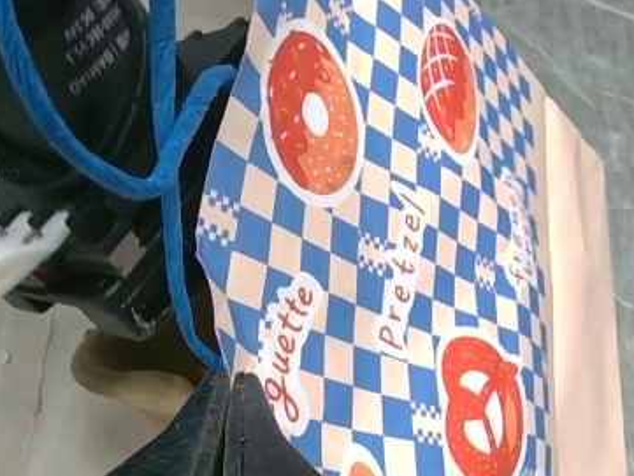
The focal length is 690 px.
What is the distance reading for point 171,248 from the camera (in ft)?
0.54

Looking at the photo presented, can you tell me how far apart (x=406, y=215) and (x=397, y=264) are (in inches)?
0.69

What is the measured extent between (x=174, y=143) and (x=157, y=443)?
8.6 cm

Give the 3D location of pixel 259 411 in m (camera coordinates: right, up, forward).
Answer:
(-0.010, -0.030, 0.116)

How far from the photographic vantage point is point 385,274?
208 mm

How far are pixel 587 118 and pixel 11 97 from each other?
46.0 centimetres

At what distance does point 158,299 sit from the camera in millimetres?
173

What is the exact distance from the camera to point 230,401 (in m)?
0.12

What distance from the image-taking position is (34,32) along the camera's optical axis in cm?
15.7

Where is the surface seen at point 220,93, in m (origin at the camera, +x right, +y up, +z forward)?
(-0.025, 0.037, 0.181)

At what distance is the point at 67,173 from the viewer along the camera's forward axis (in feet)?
0.56

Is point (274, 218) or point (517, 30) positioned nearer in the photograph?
point (274, 218)

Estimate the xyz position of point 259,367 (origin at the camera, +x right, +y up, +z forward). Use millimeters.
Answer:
(-13, -30, 157)

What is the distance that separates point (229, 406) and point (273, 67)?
0.09 metres

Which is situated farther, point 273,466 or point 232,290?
point 232,290

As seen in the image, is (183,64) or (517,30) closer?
(183,64)

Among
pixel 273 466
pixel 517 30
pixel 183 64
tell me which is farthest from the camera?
pixel 517 30

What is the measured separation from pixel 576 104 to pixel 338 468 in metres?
0.44

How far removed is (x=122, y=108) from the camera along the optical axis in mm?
170

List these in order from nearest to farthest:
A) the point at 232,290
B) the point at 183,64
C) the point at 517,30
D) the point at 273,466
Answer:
the point at 273,466 < the point at 232,290 < the point at 183,64 < the point at 517,30

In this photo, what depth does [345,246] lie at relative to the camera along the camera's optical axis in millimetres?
193

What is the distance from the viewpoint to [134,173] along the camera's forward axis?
171 millimetres

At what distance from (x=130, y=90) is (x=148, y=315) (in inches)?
2.20
